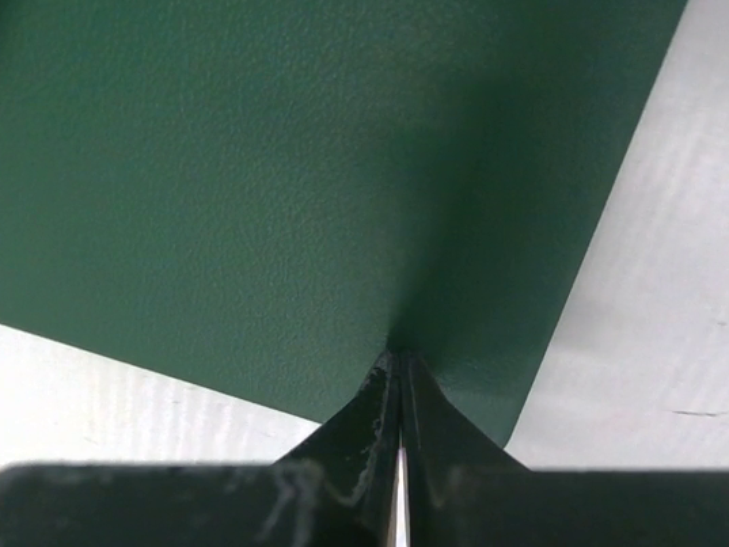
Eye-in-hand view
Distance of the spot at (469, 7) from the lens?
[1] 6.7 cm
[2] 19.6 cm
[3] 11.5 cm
[3]
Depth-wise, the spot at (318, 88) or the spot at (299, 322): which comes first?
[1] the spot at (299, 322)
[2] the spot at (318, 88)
[2]
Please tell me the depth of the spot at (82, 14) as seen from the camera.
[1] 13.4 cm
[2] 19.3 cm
[1]
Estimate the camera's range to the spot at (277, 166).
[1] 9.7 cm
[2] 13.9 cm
[2]
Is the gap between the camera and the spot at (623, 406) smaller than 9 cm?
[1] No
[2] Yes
[1]
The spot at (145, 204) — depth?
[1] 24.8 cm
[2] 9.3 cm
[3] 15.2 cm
[3]
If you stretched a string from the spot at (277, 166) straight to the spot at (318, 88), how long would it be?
2.1 cm
